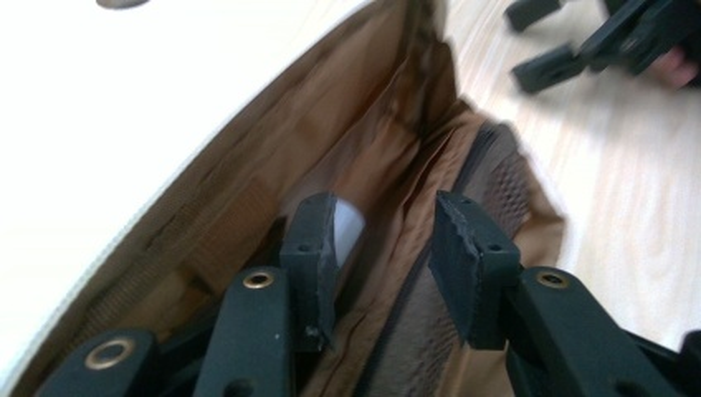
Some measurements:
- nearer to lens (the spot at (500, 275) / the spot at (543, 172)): the spot at (500, 275)
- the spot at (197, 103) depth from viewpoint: 24.5 cm
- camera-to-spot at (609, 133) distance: 24.1 cm
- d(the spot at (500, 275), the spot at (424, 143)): 13.9 cm
